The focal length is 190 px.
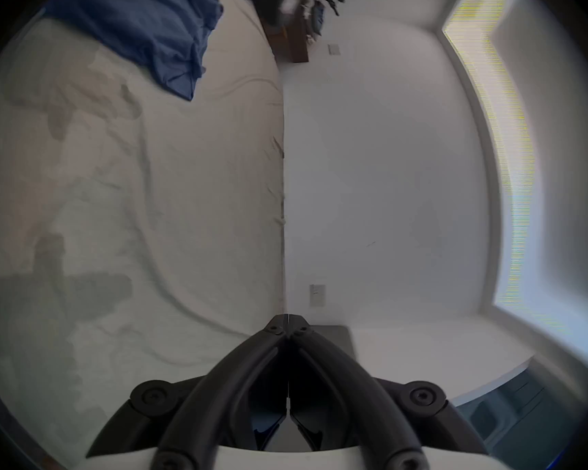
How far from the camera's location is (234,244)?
561mm

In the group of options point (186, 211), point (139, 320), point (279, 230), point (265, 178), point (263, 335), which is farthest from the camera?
point (279, 230)

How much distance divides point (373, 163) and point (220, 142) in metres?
1.152

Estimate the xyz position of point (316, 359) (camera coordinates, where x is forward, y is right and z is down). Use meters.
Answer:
(0.068, 0.009, 0.050)

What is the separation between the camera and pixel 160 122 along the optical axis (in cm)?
25.8

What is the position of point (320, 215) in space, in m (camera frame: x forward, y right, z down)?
(1.392, 0.193, -0.141)

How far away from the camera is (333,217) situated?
4.518 feet

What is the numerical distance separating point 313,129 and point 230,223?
1.147 metres

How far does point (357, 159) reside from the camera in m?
1.299

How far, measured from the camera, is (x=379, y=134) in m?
1.246

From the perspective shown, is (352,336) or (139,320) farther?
(352,336)

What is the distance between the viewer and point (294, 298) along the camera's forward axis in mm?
1478

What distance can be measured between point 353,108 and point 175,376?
1727mm

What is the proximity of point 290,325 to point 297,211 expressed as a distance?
52.73 inches

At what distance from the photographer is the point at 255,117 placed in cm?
75.2

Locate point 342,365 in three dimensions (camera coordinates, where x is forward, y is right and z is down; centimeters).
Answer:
(6.1, 1.9, 4.9)

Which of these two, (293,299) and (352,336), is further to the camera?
(293,299)

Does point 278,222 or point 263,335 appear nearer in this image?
point 263,335

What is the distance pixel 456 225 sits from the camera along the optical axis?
3.945 ft

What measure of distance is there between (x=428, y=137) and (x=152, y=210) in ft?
5.685

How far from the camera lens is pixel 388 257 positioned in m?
1.337

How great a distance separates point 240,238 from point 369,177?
1083mm

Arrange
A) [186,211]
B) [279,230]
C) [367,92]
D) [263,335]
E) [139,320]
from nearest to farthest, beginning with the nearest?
[263,335], [139,320], [186,211], [279,230], [367,92]
